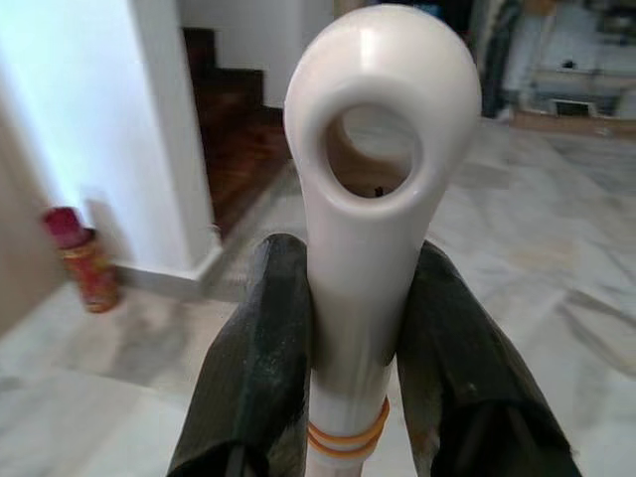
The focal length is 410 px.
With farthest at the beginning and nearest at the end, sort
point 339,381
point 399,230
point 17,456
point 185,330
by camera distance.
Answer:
point 185,330 → point 17,456 → point 339,381 → point 399,230

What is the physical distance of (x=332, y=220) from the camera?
0.211 ft

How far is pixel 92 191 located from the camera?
3.371 ft

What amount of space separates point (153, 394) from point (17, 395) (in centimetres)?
30.7

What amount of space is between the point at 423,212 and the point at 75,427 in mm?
1040

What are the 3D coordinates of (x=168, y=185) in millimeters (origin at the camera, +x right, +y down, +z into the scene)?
(-357, -125, 953)

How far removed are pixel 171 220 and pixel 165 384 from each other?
39.0cm

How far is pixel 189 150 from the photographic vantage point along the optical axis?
97.5 centimetres

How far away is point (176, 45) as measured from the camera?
2.857 feet

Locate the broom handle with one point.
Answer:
[365, 198]

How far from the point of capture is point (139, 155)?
929 mm

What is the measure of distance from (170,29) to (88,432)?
2.835 ft

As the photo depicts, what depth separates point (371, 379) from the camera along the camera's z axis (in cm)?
8.9

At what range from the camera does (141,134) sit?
0.901m

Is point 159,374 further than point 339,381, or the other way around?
point 159,374

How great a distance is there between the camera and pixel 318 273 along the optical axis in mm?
73

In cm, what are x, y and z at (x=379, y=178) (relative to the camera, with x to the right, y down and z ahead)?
(0.9, -1.0, 6.6)

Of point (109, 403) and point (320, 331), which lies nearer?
point (320, 331)
